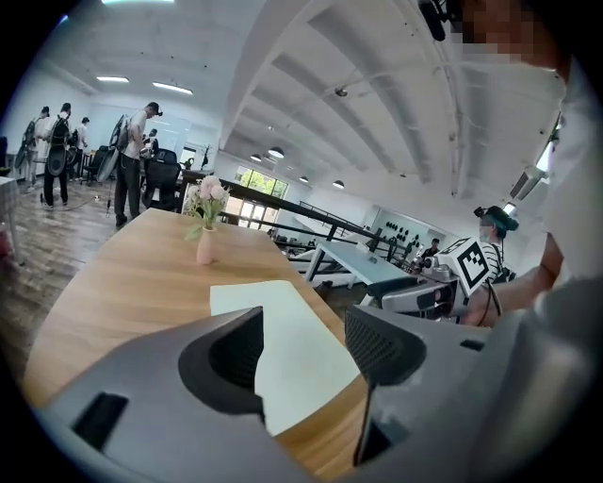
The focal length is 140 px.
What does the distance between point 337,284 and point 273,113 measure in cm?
539.2

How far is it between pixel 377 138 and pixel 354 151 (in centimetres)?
147.7

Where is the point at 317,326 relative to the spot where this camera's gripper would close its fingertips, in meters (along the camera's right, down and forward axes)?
(0.029, 0.168, 0.210)

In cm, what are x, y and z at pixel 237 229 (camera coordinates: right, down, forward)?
(-43.2, -5.7, 89.2)

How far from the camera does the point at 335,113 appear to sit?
3083mm

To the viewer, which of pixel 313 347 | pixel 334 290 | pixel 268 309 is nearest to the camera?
pixel 313 347

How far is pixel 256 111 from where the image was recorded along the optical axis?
386.6cm

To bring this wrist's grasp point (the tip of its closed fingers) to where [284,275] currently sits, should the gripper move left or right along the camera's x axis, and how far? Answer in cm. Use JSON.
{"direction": "left", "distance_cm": 9.1}

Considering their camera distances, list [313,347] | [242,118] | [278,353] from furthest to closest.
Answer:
1. [242,118]
2. [313,347]
3. [278,353]

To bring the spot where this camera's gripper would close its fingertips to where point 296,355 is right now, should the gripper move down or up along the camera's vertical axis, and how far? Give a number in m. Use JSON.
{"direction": "down", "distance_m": 0.176}

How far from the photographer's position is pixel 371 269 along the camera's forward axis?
49.91 inches

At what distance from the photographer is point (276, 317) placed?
30.8 centimetres

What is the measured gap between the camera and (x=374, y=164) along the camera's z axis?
5205mm

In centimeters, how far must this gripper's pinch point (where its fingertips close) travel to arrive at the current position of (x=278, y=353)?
20.8

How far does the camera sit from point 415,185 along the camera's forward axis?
4433mm

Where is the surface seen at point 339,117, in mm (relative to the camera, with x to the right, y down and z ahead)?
(1016, -3377, 3200)

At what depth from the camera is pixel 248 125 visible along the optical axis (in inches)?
191.57

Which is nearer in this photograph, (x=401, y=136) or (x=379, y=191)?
(x=401, y=136)

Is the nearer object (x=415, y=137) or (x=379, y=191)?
(x=415, y=137)

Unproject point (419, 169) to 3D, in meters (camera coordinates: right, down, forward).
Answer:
(3.645, -2.162, 3.454)

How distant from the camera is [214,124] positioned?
343.6 cm

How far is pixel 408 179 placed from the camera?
15.041 feet

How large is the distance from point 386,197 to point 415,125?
3285mm

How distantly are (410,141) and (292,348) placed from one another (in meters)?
4.43

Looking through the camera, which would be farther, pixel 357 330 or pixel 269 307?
pixel 269 307

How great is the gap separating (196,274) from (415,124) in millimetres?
4151

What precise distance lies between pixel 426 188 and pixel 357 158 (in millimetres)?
2976
